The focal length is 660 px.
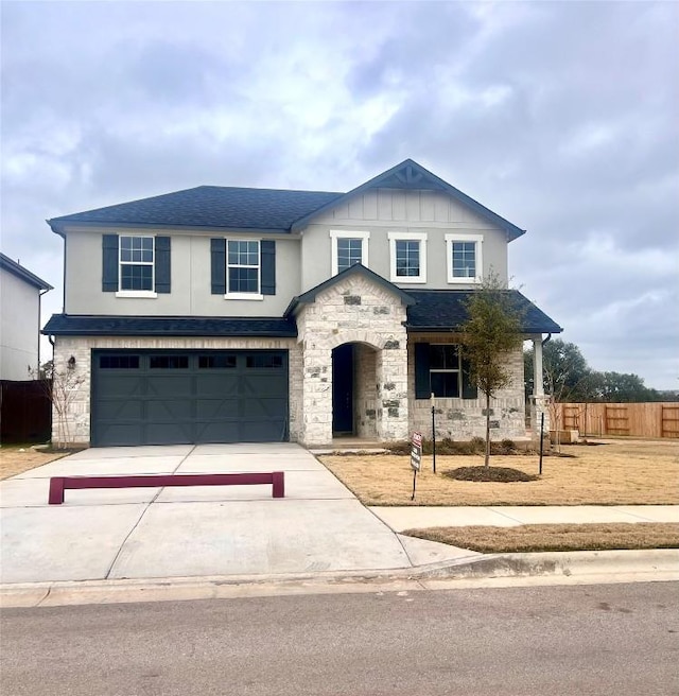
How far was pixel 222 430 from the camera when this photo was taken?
19.6m

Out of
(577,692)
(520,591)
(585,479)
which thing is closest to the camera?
(577,692)

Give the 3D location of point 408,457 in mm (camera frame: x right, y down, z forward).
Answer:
(1695, 2678, 16156)

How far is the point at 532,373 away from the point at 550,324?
27.4ft

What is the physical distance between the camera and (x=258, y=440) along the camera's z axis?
65.0 ft

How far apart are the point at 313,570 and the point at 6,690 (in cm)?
332

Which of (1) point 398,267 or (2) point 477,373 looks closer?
(2) point 477,373

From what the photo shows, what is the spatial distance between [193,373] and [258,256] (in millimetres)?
4226

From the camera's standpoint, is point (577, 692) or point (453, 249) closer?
point (577, 692)

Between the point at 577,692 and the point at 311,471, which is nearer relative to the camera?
the point at 577,692

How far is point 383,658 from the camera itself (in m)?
4.79

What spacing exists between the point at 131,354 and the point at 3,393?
613 cm

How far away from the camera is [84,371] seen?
18.8m

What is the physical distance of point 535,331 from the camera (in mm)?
19391

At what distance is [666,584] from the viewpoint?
6770 mm

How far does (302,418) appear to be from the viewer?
19.0 m

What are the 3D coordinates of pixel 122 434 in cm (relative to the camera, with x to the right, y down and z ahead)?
(-629, 251, 1920)

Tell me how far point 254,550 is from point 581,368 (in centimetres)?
4869

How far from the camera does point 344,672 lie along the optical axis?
455cm

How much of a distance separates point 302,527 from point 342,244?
1311 cm

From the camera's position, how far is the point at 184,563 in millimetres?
7262

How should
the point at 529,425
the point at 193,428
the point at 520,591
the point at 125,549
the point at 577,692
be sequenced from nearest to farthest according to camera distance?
the point at 577,692 < the point at 520,591 < the point at 125,549 < the point at 193,428 < the point at 529,425

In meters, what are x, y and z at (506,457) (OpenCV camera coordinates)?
(4.28, 2.81, 16.97)
